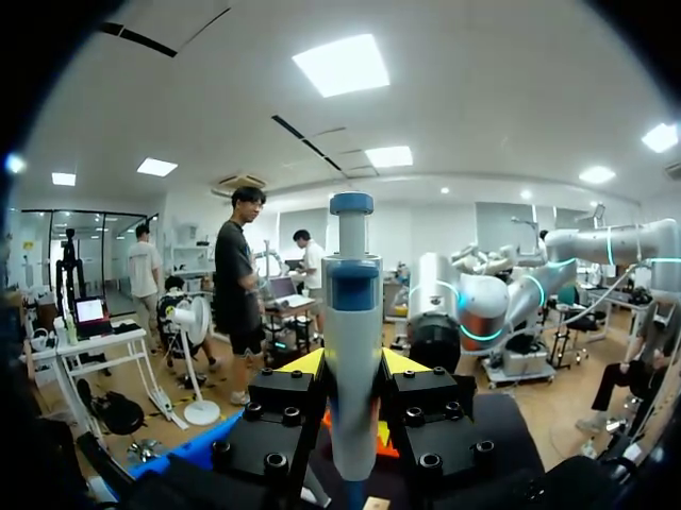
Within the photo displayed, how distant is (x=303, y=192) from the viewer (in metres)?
4.35

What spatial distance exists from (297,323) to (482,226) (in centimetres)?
442.7

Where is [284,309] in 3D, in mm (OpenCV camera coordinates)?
(-594, 397, 1944)

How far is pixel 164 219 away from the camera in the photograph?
10.649 ft

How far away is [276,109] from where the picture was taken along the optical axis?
1.71 metres

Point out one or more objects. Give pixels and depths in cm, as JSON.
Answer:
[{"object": "pipette", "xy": [352, 307], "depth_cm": 9.0}]

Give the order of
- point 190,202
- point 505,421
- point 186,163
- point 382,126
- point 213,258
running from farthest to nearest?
1. point 213,258
2. point 190,202
3. point 186,163
4. point 382,126
5. point 505,421

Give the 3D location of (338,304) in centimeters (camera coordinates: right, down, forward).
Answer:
(-0.5, 1.6, 9.1)

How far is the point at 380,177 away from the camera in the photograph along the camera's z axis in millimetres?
3690

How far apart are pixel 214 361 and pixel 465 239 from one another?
5210 mm

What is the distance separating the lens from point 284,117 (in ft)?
6.11

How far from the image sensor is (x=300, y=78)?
1301 mm

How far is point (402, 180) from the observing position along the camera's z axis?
3.63 metres

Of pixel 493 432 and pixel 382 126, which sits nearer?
pixel 493 432

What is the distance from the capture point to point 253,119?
181.0cm

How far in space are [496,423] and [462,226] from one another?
4.97m

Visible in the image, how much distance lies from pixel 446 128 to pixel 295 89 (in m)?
1.63

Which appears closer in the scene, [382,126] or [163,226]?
[382,126]
